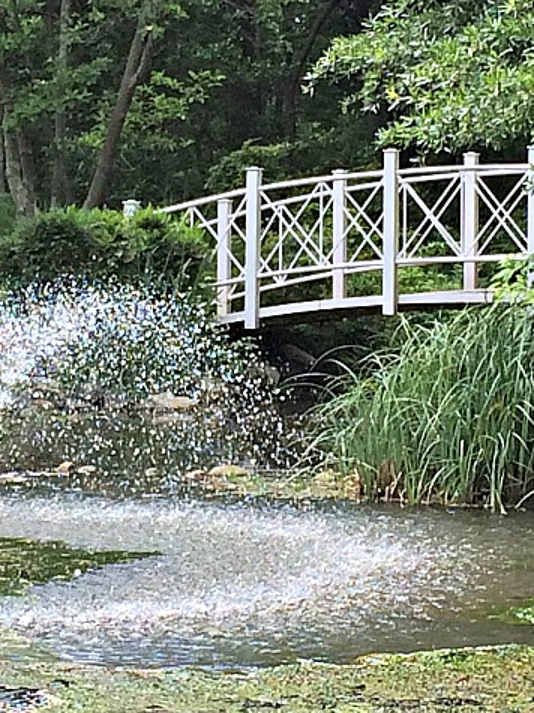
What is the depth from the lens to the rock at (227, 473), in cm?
1243.0
